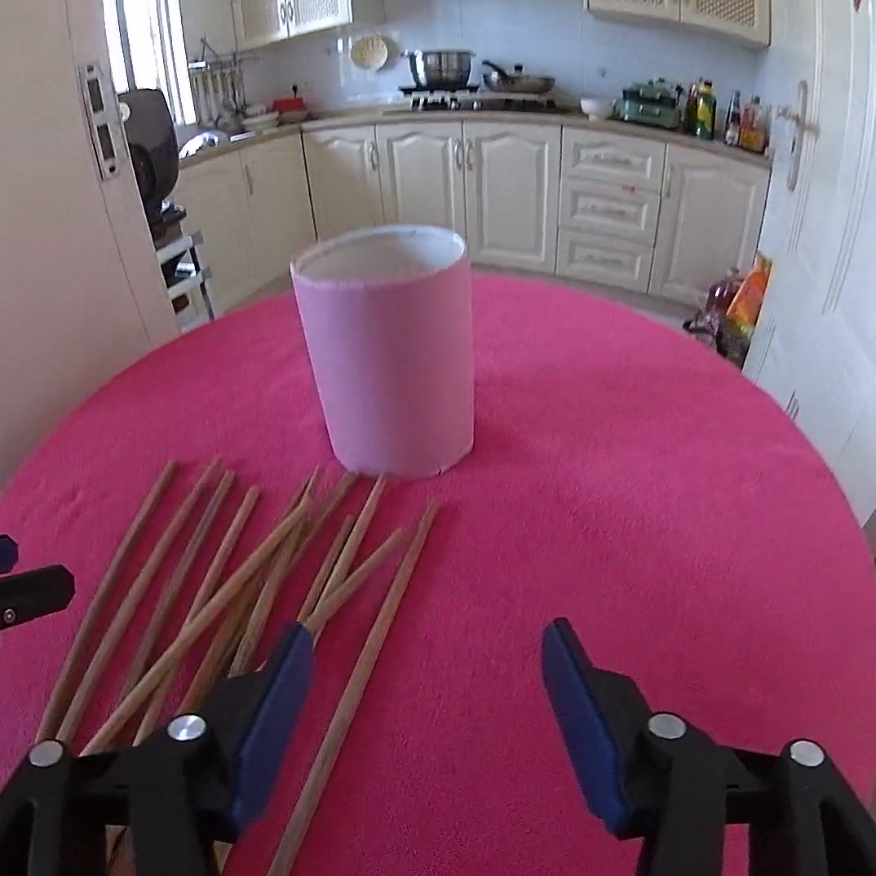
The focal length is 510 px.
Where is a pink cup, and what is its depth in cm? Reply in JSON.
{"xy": [385, 303], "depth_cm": 18.2}
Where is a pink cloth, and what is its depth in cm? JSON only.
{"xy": [634, 491], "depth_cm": 24.6}
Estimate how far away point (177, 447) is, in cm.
29.5
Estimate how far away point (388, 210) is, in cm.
207.6
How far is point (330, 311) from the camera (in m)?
0.19
